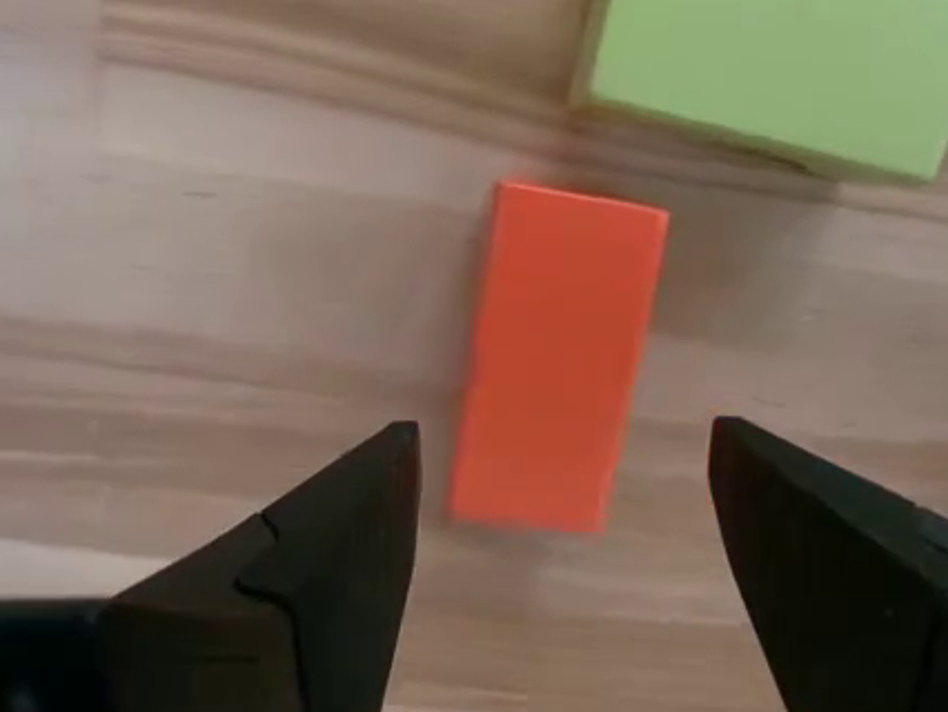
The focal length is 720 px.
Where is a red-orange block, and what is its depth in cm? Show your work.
Position in the image: (577, 245)
Opposite edges: (530, 525), (583, 197)
Size in pixels = sqrt((583 - 530)**2 + (525 - 197)**2) = 332 px
Real size ~ 6.0 cm
Depth = focal length * real size / size in pixels = 720 * 6.0 / 332 = 13.0 cm
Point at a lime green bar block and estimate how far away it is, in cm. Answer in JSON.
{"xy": [782, 47], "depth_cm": 11.4}
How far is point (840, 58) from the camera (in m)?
0.11
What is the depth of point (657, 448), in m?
0.16
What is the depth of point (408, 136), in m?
0.15
